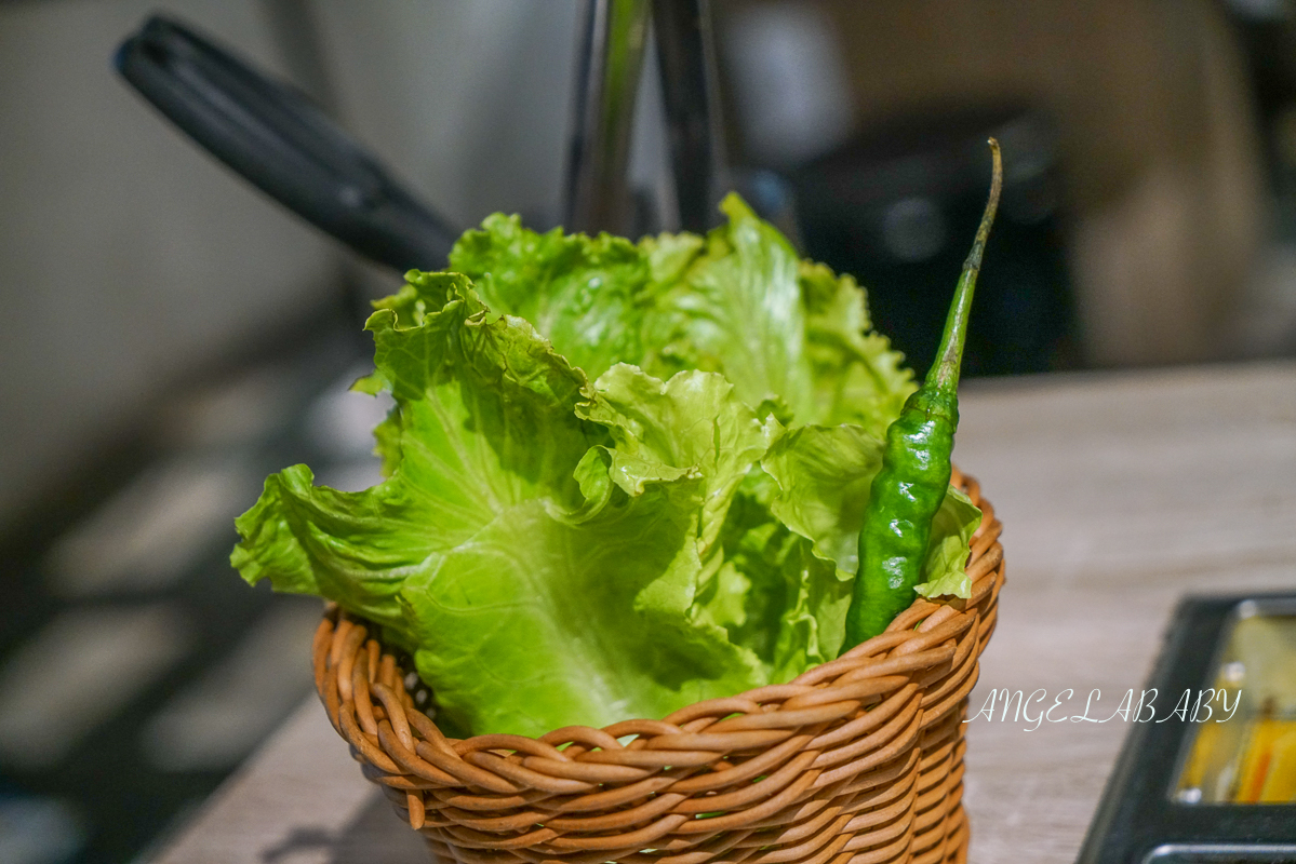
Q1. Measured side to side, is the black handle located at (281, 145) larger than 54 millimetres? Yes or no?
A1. no

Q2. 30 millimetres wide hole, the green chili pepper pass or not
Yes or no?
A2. yes

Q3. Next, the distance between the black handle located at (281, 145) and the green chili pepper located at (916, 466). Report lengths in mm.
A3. It comes to 214 millimetres.

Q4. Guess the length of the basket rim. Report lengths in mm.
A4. 142 millimetres or so.

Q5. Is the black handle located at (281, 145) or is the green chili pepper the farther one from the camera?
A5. The black handle is farther.

